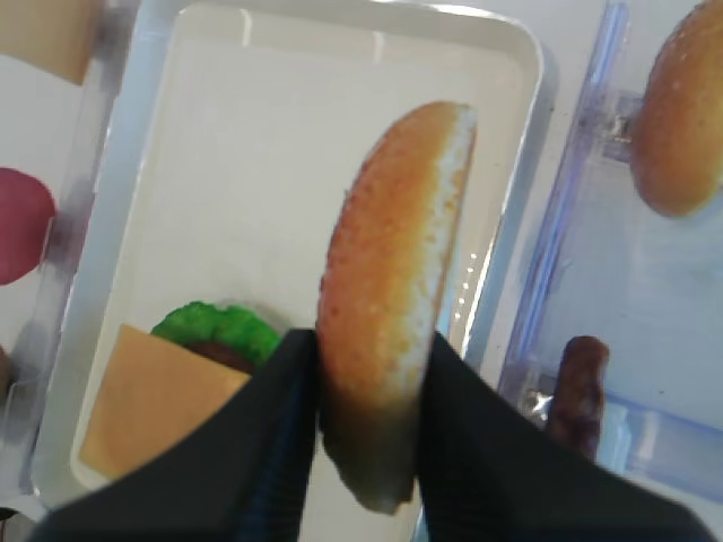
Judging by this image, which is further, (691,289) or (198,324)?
(198,324)

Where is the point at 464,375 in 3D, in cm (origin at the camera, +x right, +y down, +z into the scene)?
(1.7, 2.1, 9.6)

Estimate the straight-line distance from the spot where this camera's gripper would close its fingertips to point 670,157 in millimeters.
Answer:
156

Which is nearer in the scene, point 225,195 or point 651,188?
point 651,188

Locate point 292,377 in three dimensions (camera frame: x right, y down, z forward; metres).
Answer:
(-0.013, 0.021, 0.095)

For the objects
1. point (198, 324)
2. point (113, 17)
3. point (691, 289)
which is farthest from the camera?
point (113, 17)

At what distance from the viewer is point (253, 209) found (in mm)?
346

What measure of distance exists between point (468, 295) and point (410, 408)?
0.208 meters

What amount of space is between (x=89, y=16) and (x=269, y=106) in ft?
0.441

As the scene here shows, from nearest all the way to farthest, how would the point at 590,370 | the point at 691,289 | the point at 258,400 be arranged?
the point at 258,400 → the point at 590,370 → the point at 691,289

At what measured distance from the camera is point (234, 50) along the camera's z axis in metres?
0.354

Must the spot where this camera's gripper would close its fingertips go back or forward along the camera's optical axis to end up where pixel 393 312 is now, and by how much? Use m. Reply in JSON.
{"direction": "back", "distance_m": 0.024}

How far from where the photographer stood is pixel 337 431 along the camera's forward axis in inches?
4.33

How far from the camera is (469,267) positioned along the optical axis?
0.306 m

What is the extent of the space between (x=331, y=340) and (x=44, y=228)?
327mm

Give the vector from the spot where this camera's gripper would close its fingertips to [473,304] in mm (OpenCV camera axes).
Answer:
(60, 2, 179)

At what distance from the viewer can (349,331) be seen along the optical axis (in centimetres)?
10.3

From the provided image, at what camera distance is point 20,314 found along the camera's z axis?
391mm

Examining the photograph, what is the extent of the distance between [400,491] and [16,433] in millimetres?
384

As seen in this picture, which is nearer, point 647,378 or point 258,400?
point 258,400

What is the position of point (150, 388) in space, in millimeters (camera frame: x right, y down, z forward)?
(-117, 74, 304)

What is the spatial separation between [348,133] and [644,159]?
165mm

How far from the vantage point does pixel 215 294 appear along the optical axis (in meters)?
0.353

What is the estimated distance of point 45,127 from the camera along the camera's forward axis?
0.393 m

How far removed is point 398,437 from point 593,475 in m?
0.045

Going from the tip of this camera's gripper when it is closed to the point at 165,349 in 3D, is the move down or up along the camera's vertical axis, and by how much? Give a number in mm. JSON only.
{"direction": "down", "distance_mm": 27}

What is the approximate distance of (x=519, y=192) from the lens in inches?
11.75
